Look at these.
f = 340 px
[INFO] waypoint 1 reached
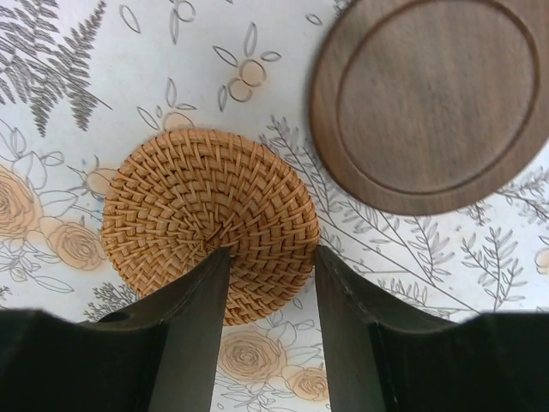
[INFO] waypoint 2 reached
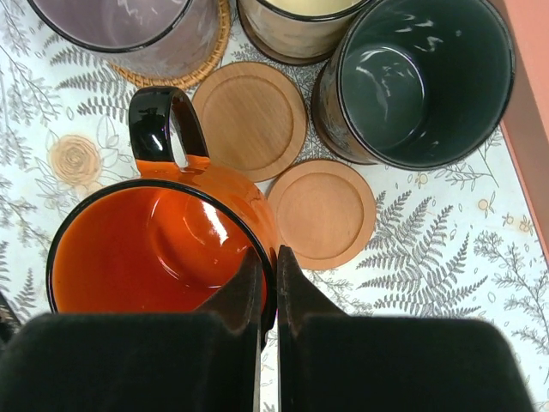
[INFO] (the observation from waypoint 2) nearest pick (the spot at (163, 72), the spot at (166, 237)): spot at (166, 237)
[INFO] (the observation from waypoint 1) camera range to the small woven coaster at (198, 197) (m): 0.14
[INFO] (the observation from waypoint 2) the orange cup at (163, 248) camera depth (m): 0.18
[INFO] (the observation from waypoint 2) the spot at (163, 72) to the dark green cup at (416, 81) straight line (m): 0.18
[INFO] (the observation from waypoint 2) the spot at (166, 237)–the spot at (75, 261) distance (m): 0.05
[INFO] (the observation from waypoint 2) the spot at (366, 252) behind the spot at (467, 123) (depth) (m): 0.09
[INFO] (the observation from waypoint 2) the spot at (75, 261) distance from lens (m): 0.13
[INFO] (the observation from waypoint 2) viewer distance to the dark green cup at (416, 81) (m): 0.24
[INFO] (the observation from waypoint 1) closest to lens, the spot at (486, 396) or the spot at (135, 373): spot at (486, 396)
